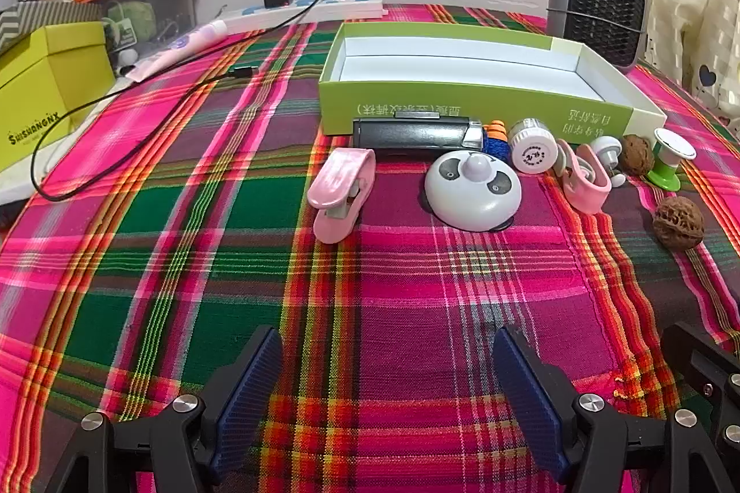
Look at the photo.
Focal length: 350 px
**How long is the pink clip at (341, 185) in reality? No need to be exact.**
2 inches or so.

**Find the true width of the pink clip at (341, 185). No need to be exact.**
Around 1 inch across.

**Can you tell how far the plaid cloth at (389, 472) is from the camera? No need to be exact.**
It's about 4 inches away.

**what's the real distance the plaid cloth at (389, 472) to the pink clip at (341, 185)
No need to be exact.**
Just about 4 inches.

